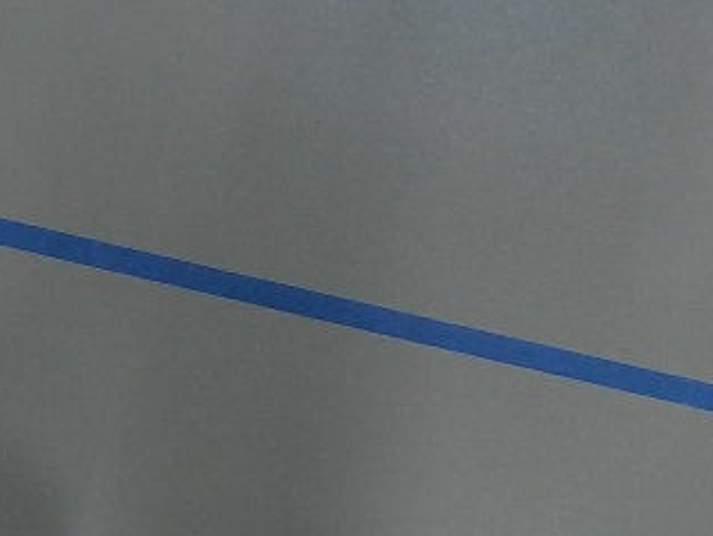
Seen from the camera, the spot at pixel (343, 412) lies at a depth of 38.7 centimetres.
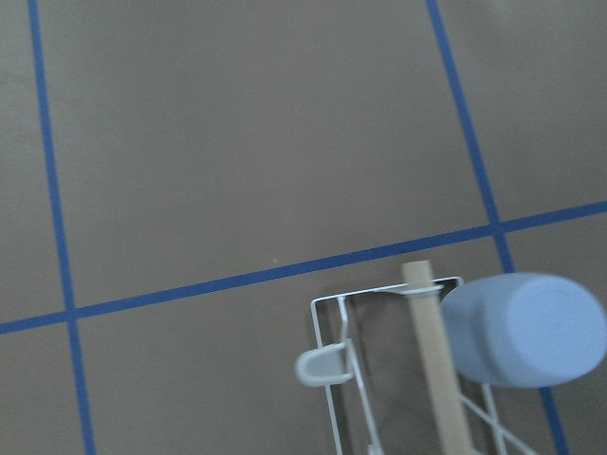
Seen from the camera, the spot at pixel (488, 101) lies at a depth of 41.1 centimetres.
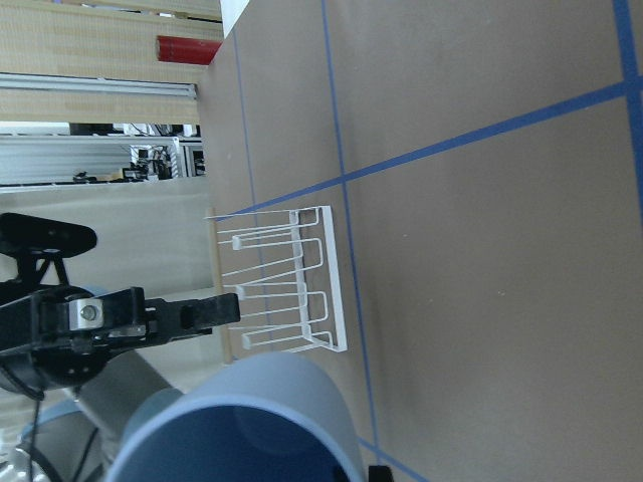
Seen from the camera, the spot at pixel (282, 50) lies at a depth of 78.4 centimetres.
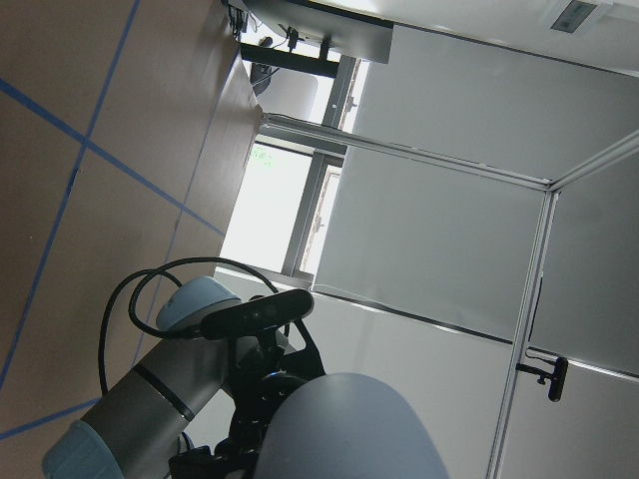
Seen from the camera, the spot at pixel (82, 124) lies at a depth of 59.8 centimetres.
